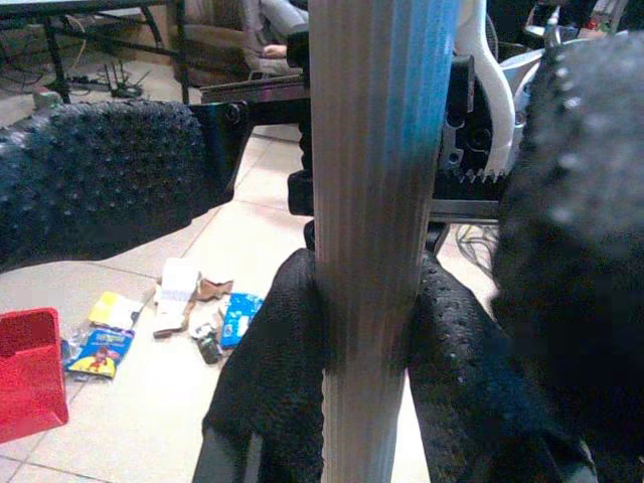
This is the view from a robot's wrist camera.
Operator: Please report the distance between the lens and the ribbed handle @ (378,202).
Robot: 6.5cm
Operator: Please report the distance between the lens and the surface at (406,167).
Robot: 6.3cm
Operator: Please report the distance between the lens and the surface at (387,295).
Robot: 7.6cm
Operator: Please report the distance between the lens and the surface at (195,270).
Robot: 114.2cm
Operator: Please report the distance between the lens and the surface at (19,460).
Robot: 78.4cm
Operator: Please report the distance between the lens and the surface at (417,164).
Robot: 6.4cm
